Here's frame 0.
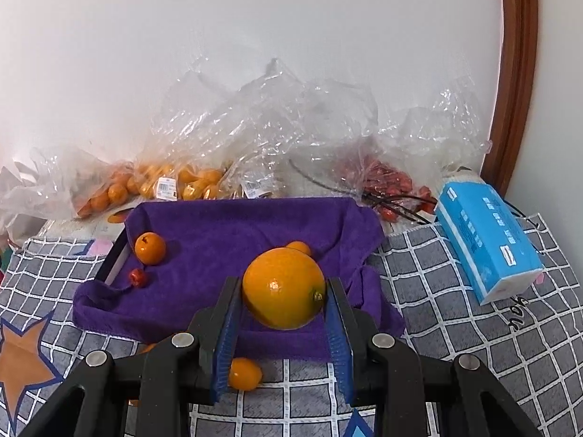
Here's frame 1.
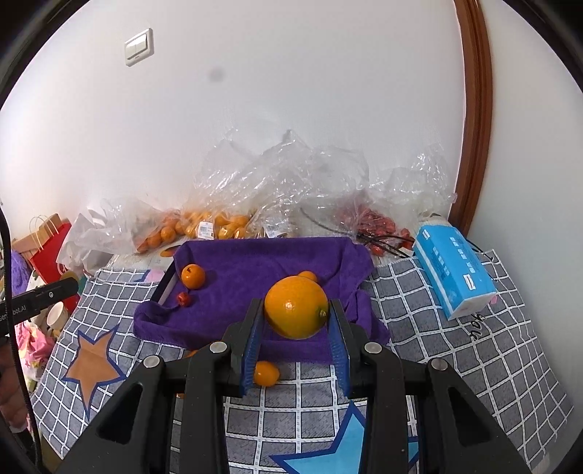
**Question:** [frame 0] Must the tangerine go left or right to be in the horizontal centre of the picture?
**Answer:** right

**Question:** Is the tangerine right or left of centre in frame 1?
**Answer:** left

